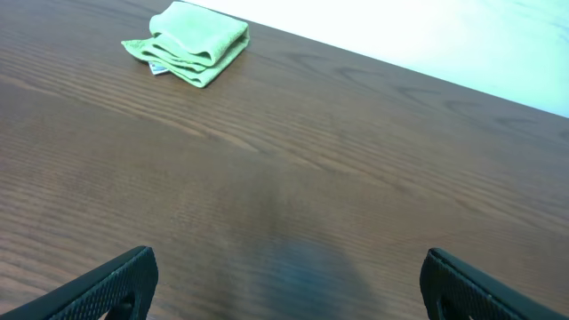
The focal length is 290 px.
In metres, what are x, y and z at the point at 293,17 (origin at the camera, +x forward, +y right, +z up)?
(0.563, 0.014, 0.282)

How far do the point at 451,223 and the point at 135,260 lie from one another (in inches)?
12.72

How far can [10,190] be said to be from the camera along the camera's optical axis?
0.736ft

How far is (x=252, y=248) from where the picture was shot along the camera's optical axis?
24.0 centimetres

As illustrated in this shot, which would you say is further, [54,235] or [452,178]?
[452,178]

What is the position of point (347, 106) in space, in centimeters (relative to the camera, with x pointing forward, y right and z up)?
(42.7, 8.9, 8.1)

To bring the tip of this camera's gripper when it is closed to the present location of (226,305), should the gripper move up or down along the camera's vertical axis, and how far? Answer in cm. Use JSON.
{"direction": "down", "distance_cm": 6.9}

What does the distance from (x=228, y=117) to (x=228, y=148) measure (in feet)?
0.170

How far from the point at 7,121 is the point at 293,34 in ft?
1.497

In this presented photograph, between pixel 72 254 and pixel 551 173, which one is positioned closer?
pixel 72 254

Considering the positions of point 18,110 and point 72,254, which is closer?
point 72,254

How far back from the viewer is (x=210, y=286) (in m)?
0.211

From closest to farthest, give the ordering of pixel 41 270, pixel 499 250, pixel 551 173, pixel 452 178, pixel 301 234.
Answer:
1. pixel 41 270
2. pixel 301 234
3. pixel 499 250
4. pixel 452 178
5. pixel 551 173

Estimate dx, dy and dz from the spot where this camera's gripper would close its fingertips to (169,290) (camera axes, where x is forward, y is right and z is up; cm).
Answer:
(10.8, -8.2, -5.8)

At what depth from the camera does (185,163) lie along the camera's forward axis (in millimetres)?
284

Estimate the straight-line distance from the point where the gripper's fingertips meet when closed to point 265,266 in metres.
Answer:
0.147

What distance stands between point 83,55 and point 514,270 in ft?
1.806

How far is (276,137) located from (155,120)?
13.6 cm

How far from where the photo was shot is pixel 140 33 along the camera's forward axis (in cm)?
43.2

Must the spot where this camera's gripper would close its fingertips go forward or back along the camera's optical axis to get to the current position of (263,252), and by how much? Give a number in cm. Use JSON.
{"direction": "forward", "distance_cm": 14.5}

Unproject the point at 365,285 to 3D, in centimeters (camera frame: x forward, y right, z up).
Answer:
(24.1, 6.6, -10.4)

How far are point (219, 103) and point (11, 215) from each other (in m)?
0.221

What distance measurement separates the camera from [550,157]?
467mm

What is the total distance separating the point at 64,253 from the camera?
20.3cm

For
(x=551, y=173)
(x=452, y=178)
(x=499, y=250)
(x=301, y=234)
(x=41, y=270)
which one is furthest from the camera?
(x=551, y=173)

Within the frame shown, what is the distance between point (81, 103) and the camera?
30.5cm

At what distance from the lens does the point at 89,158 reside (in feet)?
0.856
